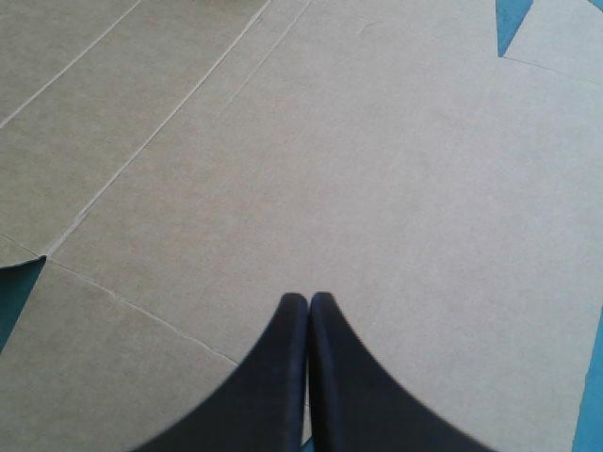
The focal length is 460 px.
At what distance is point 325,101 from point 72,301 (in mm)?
203

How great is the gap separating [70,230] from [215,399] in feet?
0.784

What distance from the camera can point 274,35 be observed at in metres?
0.363

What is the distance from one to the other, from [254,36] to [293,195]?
14.8 centimetres

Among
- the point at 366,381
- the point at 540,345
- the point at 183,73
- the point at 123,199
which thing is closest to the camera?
the point at 366,381

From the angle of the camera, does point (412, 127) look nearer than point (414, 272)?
No

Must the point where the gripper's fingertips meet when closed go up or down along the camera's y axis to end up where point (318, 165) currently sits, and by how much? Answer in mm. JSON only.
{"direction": "up", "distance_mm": 57}

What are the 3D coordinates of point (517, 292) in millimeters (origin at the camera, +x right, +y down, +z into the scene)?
(118, 48, 255)

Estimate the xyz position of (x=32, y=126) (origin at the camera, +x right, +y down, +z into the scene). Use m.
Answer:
(-0.181, -0.052, 0.318)

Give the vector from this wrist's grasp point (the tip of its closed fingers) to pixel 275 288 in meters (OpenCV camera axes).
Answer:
(-0.015, 0.015, 0.135)

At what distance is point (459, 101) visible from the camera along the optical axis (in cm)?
32.5

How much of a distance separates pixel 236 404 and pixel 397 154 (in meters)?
0.251

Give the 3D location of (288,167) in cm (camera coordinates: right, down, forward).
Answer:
(-0.8, -2.4, 29.9)

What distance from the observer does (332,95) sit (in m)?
0.330

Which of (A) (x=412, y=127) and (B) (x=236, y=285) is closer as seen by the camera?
(B) (x=236, y=285)

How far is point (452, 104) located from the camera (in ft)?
1.061

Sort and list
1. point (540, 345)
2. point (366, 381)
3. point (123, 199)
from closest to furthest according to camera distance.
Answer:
point (366, 381), point (540, 345), point (123, 199)

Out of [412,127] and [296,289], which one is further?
[412,127]

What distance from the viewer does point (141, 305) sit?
253 mm

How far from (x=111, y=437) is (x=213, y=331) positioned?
6.5 centimetres

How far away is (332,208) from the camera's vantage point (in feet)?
0.928

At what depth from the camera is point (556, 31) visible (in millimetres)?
359

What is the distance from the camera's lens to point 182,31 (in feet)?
1.199

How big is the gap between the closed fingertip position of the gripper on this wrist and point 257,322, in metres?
0.132

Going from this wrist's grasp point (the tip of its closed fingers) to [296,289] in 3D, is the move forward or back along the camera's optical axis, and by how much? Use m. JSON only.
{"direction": "forward", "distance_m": 0.134}

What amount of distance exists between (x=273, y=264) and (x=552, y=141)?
199 millimetres

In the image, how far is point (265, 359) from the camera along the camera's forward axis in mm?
86
